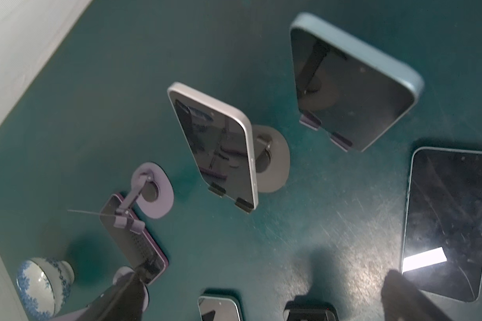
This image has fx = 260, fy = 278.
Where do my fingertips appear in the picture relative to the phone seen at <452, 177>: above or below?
below
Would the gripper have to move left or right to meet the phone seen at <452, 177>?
right
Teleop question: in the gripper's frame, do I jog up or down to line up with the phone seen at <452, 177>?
down
